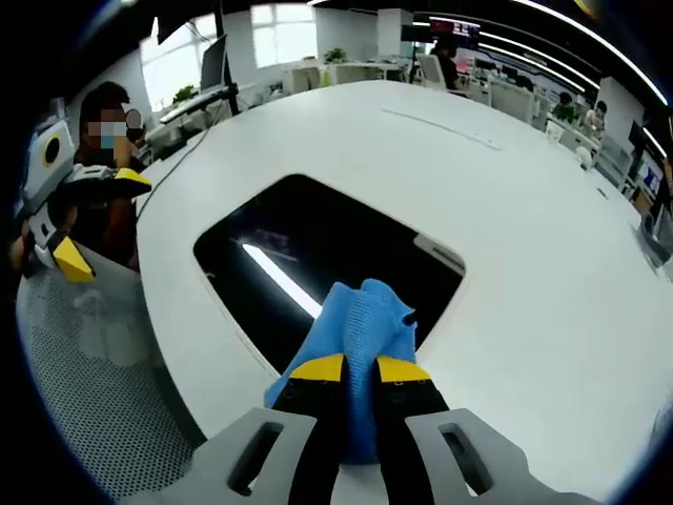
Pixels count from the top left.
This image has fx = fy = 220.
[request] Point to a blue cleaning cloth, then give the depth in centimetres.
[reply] column 363, row 330, 11.0 centimeters
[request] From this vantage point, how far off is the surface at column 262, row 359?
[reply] approximately 13.0 centimeters
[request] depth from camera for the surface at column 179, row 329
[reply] approximately 14.4 centimeters
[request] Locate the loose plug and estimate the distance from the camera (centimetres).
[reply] The camera can't see the loose plug from here.
